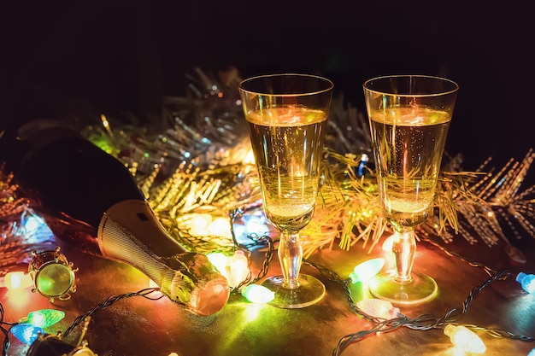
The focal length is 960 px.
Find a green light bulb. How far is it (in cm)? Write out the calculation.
Location: (44, 318)
Opposite edges: (20, 320), (64, 315)
Size in pixels = √((64 - 20)² + (320 - 315)²) = 44 px
Physical size ≈ 3.2 cm
Distance = focal length · physical size / size in pixels = 960 · 3.2 / 44 = 69.8 cm
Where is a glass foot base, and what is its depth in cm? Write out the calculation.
Location: (404, 288)
Opposite edges: (369, 287), (437, 290)
Size in pixels = √((437 - 369)² + (290 - 287)²) = 68 px
Physical size ≈ 5.2 cm
Distance = focal length · physical size / size in pixels = 960 · 5.2 / 68 = 73.4 cm
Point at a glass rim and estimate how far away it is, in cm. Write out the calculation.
Location: (412, 95)
Opposite edges: (362, 84), (458, 86)
Size in pixels = √((458 - 362)² + (86 - 84)²) = 96 px
Physical size ≈ 7.0 cm
Distance = focal length · physical size / size in pixels = 960 · 7.0 / 96 = 70.0 cm
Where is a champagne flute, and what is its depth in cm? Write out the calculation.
Location: (289, 167)
Opposite edges: (284, 75), (294, 307)
Size in pixels = √((294 - 284)² + (307 - 75)²) = 232 px
Physical size ≈ 17.1 cm
Distance = focal length · physical size / size in pixels = 960 · 17.1 / 232 = 70.8 cm
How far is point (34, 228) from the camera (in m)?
0.845
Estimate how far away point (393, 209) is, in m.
0.716
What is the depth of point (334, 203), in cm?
82.3
